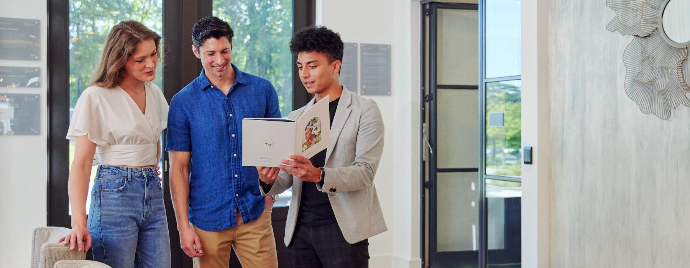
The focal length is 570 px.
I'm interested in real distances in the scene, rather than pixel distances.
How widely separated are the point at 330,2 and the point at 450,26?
930mm

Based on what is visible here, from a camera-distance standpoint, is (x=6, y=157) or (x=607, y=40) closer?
(x=607, y=40)

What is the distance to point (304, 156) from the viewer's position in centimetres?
181

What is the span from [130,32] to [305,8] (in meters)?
2.51

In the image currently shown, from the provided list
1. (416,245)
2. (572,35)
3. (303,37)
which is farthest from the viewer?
(416,245)

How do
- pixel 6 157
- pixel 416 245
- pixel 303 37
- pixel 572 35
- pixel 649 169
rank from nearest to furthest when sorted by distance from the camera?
pixel 303 37 → pixel 649 169 → pixel 572 35 → pixel 6 157 → pixel 416 245

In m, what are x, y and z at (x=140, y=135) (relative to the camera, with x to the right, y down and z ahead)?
(-0.73, 0.01, 2.02)

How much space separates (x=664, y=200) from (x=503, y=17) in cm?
152

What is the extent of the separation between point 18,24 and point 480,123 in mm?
2987

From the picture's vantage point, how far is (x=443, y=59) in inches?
169

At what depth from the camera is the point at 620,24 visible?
8.12ft

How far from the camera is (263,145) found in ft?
5.88

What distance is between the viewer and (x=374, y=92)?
171 inches

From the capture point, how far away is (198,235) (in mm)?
2219

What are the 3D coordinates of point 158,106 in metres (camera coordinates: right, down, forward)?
(-0.72, -0.11, 2.19)

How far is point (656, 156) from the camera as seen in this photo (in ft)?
7.60

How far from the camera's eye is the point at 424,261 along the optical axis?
14.1 ft

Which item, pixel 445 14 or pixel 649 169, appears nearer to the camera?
pixel 649 169

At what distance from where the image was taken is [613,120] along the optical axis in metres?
2.52

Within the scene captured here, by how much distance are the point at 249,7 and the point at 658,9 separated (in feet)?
9.26

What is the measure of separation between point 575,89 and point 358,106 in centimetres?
135

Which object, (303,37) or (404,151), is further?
(404,151)

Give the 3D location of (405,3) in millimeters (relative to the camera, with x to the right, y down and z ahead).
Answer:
(459, -989, 4297)
